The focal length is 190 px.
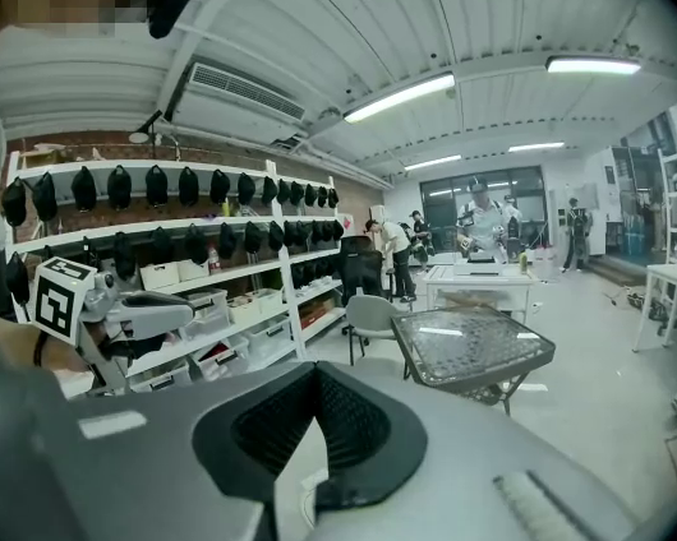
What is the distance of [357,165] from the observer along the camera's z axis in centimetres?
407.4

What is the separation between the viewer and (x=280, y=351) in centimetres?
170.9

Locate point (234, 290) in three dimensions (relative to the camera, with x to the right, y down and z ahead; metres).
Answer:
(-1.129, 0.221, 1.913)

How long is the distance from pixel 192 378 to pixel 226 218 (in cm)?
133.5

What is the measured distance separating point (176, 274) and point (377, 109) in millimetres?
2362

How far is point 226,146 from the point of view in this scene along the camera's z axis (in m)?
1.807

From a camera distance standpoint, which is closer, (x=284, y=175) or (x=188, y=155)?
(x=188, y=155)

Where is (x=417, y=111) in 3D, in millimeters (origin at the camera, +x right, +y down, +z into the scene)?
(1176, -2249, 2218)

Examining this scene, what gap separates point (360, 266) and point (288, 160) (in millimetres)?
2030

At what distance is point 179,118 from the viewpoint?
1161 mm

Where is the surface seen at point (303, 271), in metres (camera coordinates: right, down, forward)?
(-0.349, 0.007, 1.897)

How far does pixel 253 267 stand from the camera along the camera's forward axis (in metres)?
1.486

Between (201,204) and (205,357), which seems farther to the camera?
(201,204)

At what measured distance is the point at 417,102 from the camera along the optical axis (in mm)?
1997

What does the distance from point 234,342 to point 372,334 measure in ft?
3.644

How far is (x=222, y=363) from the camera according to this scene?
1.166 m

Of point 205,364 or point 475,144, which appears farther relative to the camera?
point 475,144

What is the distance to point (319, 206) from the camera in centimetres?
220.5

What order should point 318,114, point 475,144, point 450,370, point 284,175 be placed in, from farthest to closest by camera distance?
point 475,144
point 284,175
point 318,114
point 450,370

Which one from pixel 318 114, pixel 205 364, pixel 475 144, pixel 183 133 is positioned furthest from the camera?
pixel 475 144

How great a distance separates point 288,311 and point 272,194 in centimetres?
110.1

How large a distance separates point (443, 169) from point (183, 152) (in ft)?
17.373

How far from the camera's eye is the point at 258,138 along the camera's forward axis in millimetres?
1947
